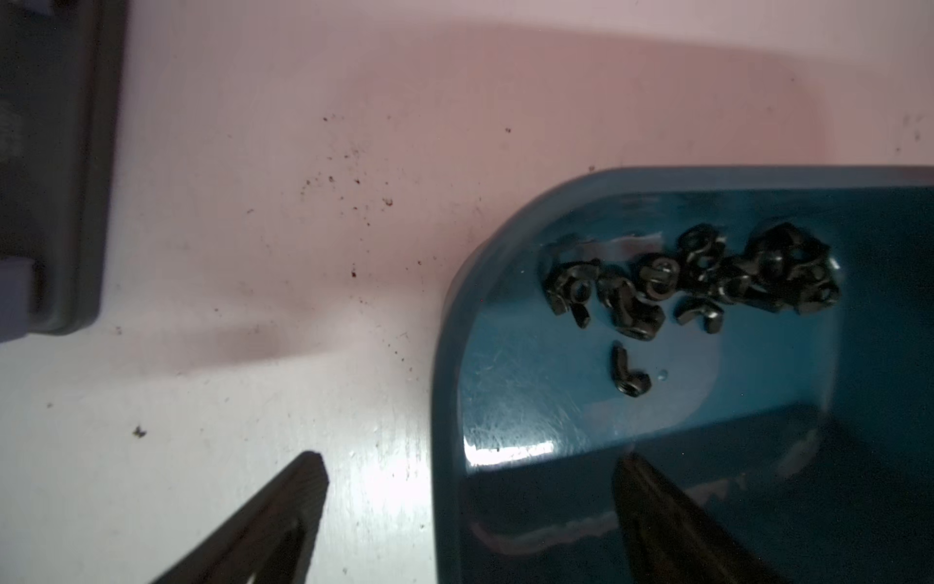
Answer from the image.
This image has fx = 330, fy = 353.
Q: Please give the horizontal and the vertical move that line up the jaws with the others near <696, 273>.
A: right 0.108 m, then up 0.024 m
Q: Please give the horizontal and the vertical move that line up the jaws with the box near <444, 354>.
A: left 0.006 m, then up 0.041 m
